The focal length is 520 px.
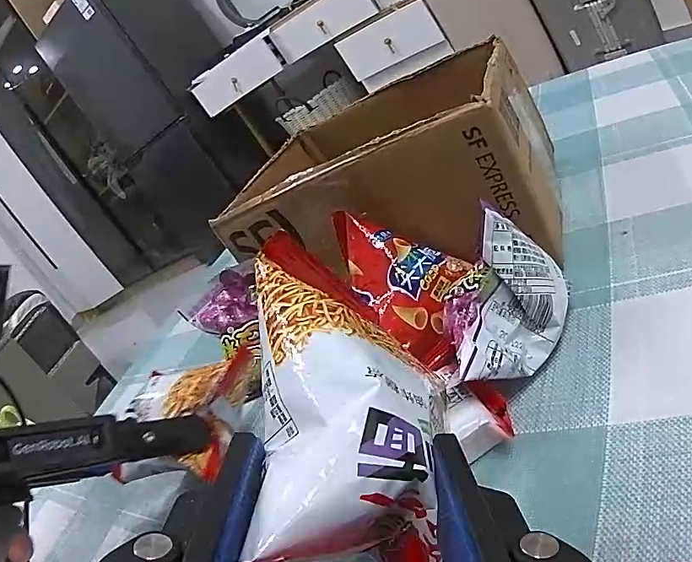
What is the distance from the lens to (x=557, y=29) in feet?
4.440

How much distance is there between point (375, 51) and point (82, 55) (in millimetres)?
1324

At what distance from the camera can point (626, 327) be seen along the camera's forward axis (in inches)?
7.91

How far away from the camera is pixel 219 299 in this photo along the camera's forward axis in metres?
0.337

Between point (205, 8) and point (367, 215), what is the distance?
7.715 feet

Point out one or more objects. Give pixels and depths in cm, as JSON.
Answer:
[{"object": "open cardboard box", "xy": [404, 161], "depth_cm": 24.5}]

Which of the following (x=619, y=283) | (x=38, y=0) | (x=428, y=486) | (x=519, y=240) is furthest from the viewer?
(x=38, y=0)

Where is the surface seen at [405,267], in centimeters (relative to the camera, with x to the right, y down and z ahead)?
(2.8, -0.6, 24.6)

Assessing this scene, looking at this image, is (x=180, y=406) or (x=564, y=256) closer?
(x=180, y=406)

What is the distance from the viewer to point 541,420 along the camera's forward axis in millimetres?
190

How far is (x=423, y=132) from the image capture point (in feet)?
0.760

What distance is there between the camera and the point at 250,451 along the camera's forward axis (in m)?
0.099

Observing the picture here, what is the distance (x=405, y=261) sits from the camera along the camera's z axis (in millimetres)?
247

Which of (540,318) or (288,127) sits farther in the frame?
(288,127)

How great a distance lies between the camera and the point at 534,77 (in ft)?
4.865

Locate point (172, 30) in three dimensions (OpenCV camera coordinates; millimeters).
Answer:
(-762, -1128, 2027)

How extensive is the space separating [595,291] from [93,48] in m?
2.310

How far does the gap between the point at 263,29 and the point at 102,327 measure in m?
2.162
